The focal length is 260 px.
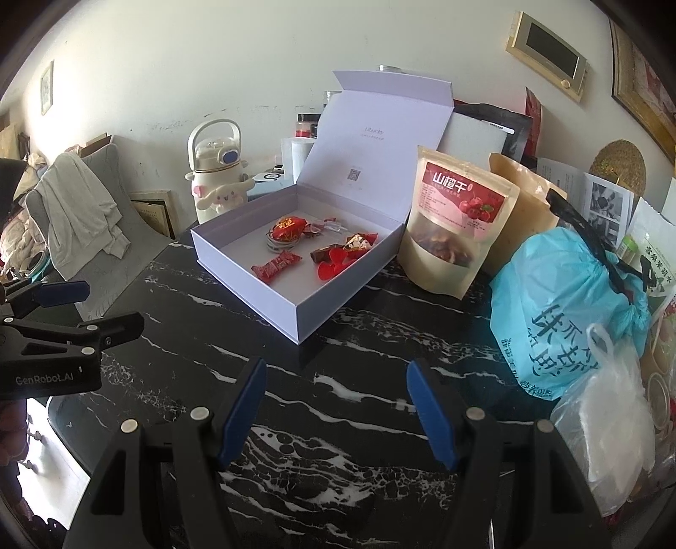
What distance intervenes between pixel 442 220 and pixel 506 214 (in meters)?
0.083

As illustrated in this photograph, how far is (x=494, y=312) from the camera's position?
0.304 meters

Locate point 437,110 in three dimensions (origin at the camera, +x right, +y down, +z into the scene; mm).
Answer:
(163, -294, 320)

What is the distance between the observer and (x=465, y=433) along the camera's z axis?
6.7cm

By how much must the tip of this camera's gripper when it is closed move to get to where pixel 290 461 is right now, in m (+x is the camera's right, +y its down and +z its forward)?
(-0.040, 0.107, 0.056)

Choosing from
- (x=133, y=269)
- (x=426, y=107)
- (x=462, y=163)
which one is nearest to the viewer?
(x=462, y=163)

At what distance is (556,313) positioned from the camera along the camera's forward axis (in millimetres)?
174

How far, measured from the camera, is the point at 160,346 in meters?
0.251

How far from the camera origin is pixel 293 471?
0.588 ft

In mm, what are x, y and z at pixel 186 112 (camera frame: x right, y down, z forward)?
(-480, -578, 582)

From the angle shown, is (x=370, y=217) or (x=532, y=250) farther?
(x=370, y=217)

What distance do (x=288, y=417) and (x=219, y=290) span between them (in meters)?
0.194

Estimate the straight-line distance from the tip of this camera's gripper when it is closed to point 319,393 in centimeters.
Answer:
12.4

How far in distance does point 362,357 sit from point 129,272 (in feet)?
2.865

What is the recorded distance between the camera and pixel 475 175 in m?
0.252

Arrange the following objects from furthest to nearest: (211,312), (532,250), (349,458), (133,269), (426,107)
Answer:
1. (133,269)
2. (426,107)
3. (211,312)
4. (532,250)
5. (349,458)

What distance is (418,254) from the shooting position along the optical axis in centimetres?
33.7

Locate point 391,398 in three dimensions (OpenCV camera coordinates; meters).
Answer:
(0.053, 0.104, 0.236)

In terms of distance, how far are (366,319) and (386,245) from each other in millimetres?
108

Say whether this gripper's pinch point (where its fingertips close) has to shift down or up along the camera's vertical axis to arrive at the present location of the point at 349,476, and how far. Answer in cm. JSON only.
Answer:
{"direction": "down", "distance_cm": 11.9}

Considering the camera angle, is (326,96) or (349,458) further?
(326,96)

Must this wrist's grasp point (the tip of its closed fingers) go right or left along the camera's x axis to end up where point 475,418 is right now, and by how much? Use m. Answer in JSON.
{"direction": "right", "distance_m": 0.044}

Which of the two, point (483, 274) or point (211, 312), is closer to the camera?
point (211, 312)

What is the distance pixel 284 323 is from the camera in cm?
27.0

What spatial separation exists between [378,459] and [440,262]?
24.3cm

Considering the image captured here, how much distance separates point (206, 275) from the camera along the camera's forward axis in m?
0.342

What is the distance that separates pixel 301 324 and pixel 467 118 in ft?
1.289
